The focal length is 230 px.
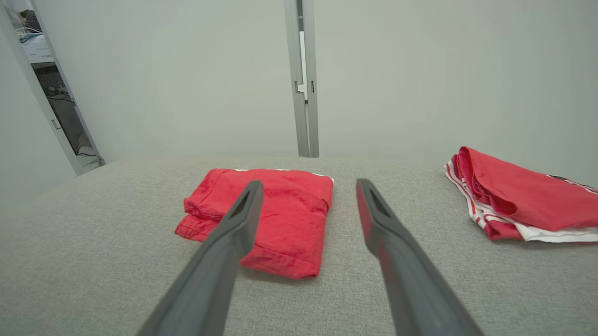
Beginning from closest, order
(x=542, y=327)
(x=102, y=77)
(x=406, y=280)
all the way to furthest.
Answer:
(x=406, y=280) → (x=542, y=327) → (x=102, y=77)

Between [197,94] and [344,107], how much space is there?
21.06 inches

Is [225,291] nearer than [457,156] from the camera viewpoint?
Yes

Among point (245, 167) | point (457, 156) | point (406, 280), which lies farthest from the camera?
point (245, 167)

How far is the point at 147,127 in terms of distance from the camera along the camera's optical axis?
97.9 centimetres

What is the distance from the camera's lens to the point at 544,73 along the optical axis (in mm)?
593

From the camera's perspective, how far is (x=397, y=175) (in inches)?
16.67

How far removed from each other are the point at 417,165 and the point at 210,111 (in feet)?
2.393

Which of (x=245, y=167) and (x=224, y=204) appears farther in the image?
(x=245, y=167)

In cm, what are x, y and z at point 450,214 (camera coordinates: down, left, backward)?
(6.3, -20.5, -31.5)

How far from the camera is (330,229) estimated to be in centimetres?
30.3

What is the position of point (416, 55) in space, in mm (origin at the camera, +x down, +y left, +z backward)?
(-316, -328, -649)

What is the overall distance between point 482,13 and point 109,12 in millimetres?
1160

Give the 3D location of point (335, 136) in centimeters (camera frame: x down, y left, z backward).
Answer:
(-10.8, -12.5, -81.0)

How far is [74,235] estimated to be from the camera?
1.129 feet

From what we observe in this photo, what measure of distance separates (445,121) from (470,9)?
29.6cm

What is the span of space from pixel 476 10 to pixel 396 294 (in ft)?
2.598

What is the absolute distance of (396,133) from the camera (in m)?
0.759

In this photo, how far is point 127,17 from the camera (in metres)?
0.784

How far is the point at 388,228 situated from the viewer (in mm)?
80

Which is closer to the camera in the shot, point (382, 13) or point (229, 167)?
point (229, 167)

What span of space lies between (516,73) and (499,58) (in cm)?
6.5

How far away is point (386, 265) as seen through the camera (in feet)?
0.244
